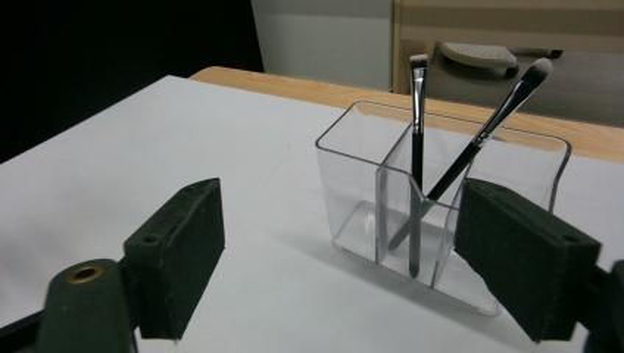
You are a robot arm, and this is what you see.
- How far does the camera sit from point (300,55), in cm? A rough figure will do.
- 165 centimetres
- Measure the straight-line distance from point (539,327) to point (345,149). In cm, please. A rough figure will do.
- 16 centimetres
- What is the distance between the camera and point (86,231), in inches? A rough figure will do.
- 12 inches
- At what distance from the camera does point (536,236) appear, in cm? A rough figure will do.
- 7 centimetres
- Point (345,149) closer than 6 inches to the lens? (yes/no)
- no
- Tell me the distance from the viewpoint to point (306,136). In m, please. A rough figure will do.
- 0.38 metres
